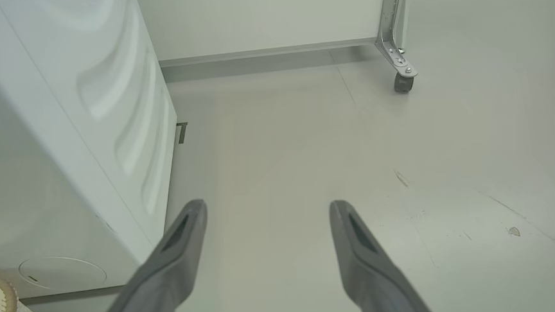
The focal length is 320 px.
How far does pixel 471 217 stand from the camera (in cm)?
56.3

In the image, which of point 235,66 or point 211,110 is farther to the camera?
point 235,66

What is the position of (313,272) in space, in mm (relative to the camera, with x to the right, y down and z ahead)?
(58, 185, 489)

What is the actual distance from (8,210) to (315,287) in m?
0.404

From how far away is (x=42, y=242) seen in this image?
1.128 feet

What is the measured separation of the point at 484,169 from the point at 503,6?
93.8 centimetres

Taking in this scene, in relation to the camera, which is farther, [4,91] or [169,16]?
[169,16]

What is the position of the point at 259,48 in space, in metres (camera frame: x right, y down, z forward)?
(-0.049, -0.291, 0.887)

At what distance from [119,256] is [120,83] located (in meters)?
0.239

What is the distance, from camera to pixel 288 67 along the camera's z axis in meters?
0.973

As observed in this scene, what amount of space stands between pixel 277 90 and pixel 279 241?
478mm

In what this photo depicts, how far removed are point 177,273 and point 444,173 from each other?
2.203ft

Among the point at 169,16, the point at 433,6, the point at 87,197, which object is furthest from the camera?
the point at 433,6

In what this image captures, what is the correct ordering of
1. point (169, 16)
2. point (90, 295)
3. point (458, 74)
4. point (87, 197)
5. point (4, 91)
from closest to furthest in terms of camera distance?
point (4, 91)
point (87, 197)
point (90, 295)
point (169, 16)
point (458, 74)

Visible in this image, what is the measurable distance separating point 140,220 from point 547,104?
0.946 m

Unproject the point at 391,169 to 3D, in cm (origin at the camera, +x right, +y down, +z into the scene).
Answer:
(23.1, 3.0, 65.6)

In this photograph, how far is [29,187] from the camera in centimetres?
28.4

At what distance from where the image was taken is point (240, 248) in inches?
20.64

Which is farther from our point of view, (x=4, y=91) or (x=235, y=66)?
(x=235, y=66)

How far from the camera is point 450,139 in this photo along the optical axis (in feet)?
2.353

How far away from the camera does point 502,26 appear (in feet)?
3.672

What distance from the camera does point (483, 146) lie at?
69.7 cm

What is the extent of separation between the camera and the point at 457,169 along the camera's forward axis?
64.9 cm
